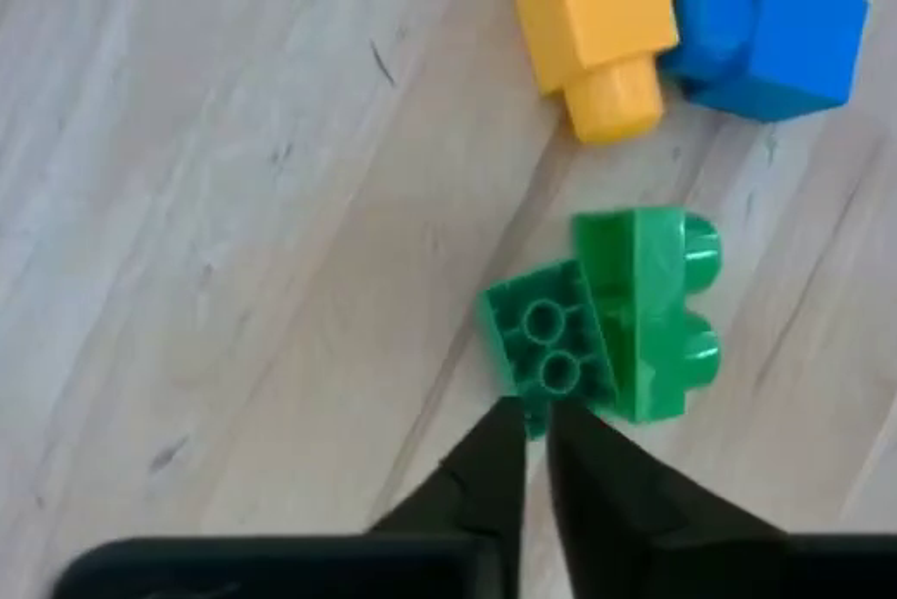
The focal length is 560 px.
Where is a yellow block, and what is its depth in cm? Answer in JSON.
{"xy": [597, 40], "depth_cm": 14.4}
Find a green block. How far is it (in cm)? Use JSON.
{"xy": [651, 247], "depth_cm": 15.5}
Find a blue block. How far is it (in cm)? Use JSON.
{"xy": [780, 80], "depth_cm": 16.1}
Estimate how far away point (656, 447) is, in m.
0.202
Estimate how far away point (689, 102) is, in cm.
18.8
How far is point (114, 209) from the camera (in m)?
0.145
